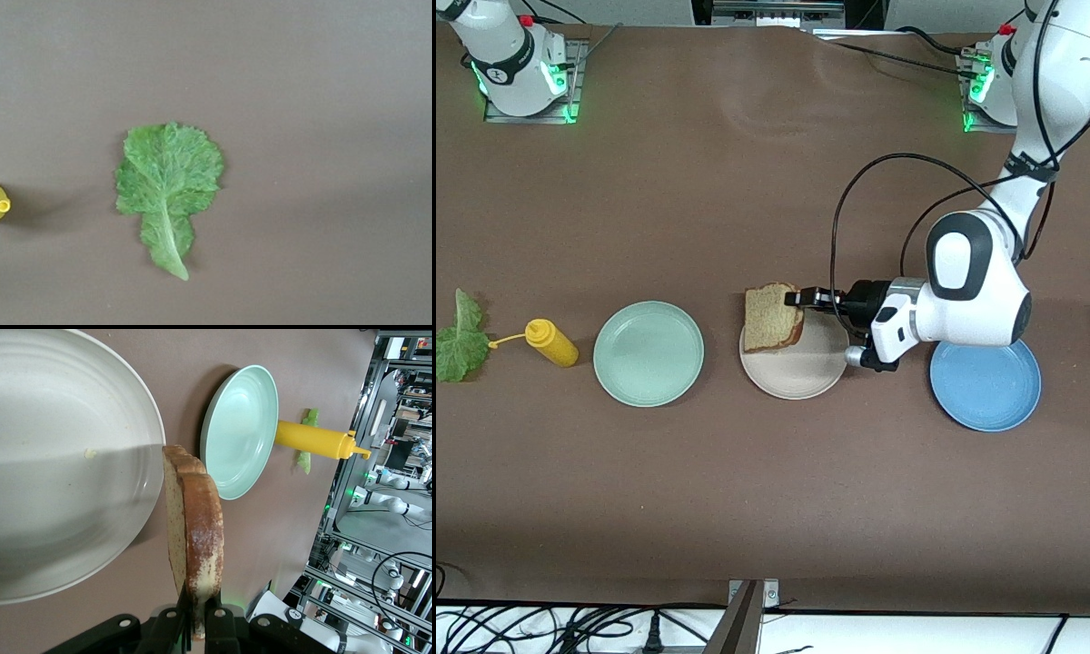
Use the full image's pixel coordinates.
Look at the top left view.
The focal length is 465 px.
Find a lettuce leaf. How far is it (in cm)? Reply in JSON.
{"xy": [168, 186], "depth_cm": 50.1}
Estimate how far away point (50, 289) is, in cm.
54.3
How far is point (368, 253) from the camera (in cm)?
54.4
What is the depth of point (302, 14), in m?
0.484
